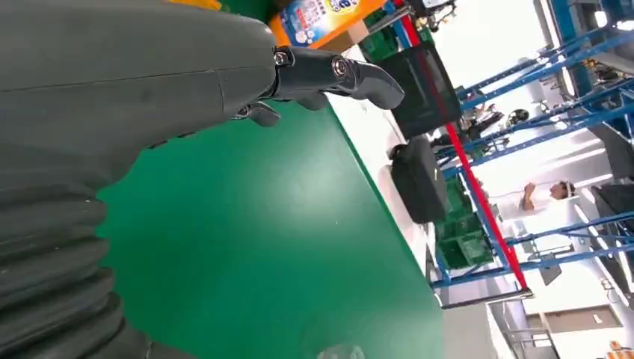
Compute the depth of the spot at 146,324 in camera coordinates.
The camera is 23.1 centimetres from the spot at 146,324.
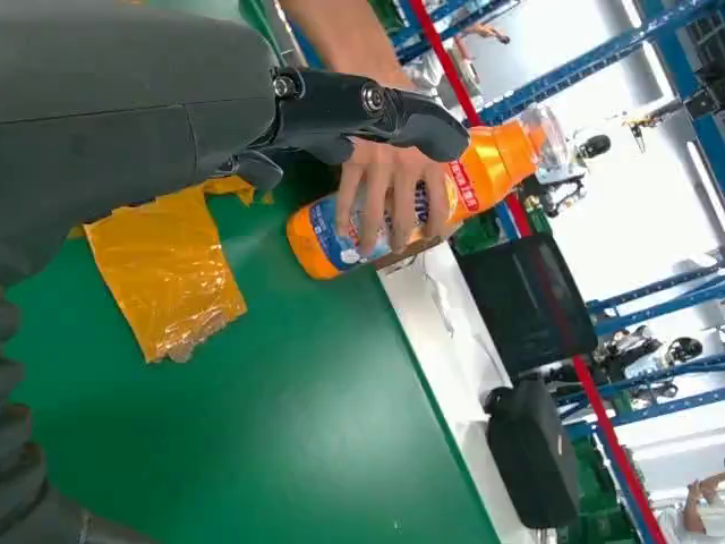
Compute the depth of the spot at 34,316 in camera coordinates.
The camera is 25.7 centimetres from the spot at 34,316.
